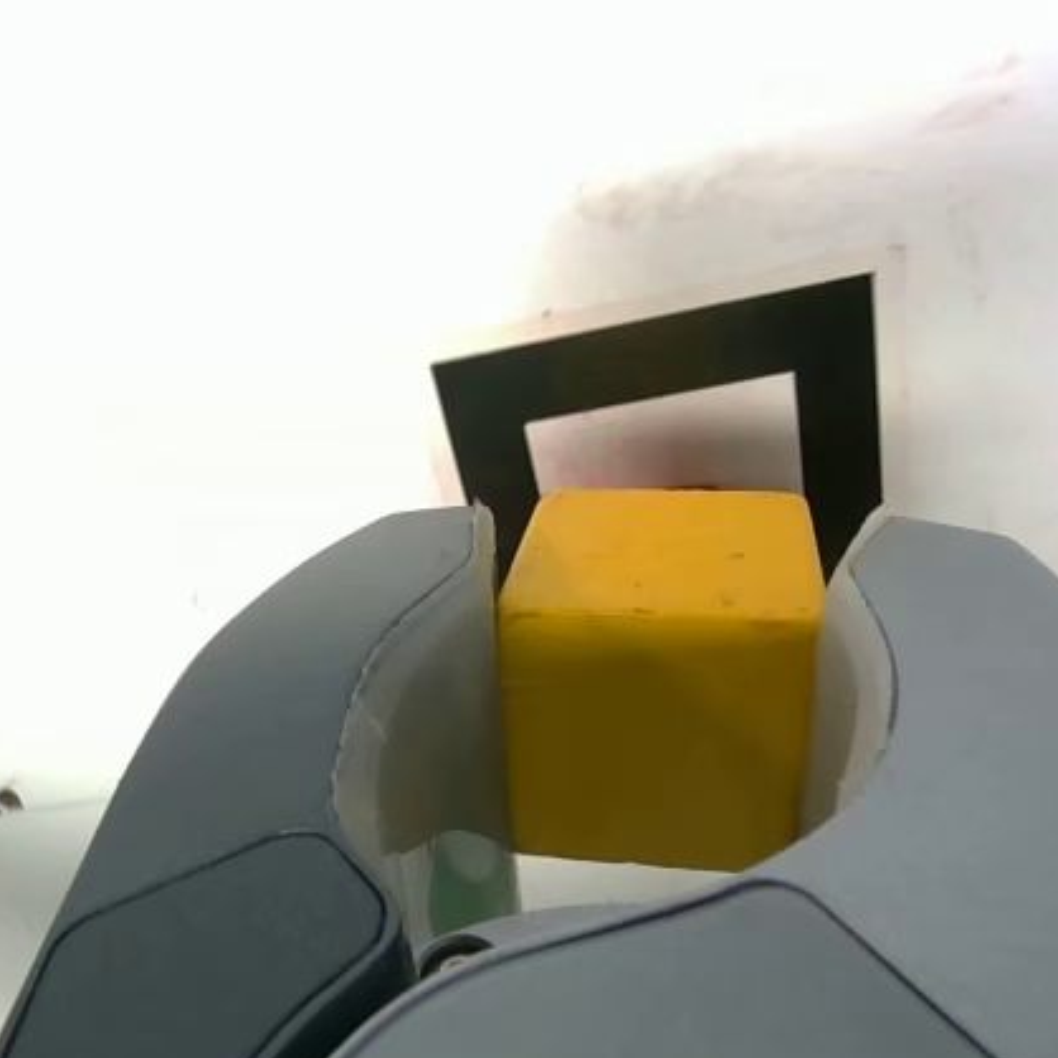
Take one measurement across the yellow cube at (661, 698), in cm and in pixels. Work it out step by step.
Actual size ≈ 5.3 cm
Edges: (661, 492), (661, 864)
Size in the image = 864 - 492 = 372 px
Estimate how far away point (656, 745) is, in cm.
12.1
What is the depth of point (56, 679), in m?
0.279
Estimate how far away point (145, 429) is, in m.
0.238
